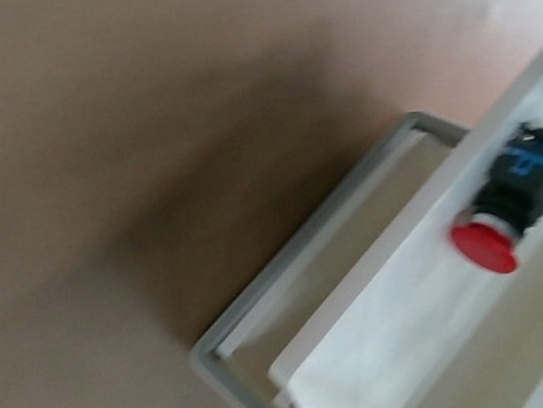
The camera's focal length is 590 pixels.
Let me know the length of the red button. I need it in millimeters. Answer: ~41 mm.
